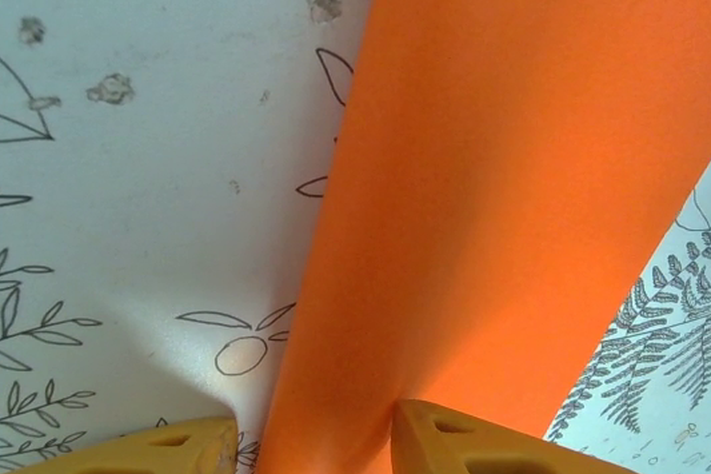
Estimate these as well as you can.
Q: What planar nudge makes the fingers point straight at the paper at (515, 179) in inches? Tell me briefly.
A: Slide 1.2 in to the right and 1.8 in up.
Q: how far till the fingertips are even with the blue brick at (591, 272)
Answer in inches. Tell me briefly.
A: I can't answer that: there isn't a blue brick in the photo.
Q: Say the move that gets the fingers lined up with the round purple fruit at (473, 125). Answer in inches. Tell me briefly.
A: No round purple fruit in view, so I can't say.
